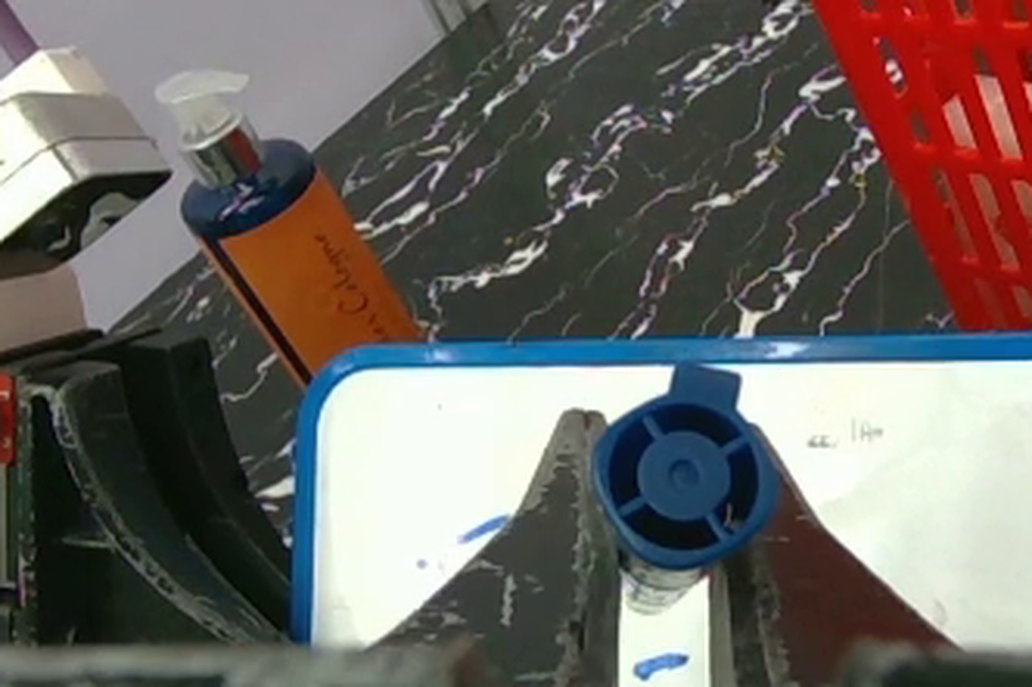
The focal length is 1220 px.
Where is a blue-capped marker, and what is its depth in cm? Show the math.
Location: (685, 470)
Endpoints: (647, 401), (713, 562)
Apparent size = √((713 − 647)² + (562 − 401)²) = 174 px
True size ≈ 1.4 cm
Distance = focal length × true size ÷ apparent size = 1220 × 1.4 ÷ 174 = 9.8 cm
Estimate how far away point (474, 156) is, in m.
0.72
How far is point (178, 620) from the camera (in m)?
0.27
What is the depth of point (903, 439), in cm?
25.3
